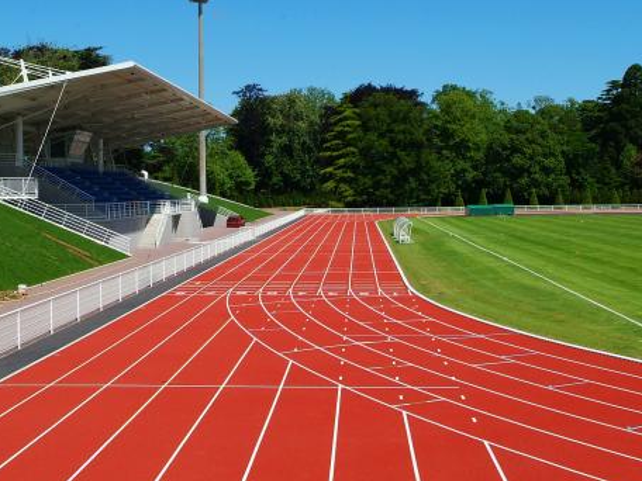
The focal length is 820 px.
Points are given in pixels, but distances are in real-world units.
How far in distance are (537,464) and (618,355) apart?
7.39m

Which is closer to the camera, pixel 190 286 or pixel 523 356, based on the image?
pixel 523 356

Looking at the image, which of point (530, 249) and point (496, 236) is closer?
point (530, 249)

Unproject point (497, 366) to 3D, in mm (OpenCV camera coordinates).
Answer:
(3465, 2474, 16002)

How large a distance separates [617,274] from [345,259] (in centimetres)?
1349

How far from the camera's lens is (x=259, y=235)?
53.8 m

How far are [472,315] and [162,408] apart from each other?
446 inches

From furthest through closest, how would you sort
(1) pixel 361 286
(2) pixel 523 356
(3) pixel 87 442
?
(1) pixel 361 286
(2) pixel 523 356
(3) pixel 87 442

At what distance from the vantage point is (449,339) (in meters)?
19.0

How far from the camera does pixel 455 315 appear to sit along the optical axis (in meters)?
22.5

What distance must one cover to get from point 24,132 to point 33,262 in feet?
70.1

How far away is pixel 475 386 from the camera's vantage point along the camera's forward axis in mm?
14451

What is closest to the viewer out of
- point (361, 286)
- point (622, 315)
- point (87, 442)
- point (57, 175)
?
point (87, 442)

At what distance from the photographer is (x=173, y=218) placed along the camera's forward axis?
2123 inches

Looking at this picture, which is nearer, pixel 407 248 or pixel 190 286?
pixel 190 286

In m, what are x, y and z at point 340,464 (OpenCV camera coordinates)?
(0.24, 2.87, 10.42)

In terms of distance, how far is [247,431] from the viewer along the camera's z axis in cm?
1188

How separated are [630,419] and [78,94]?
38.0m

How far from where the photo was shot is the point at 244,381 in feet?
49.4

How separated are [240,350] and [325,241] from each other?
111 feet

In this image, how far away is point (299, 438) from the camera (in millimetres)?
11552

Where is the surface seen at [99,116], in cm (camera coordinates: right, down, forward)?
(-1422, -798, 5255)

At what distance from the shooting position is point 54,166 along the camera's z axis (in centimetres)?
5264
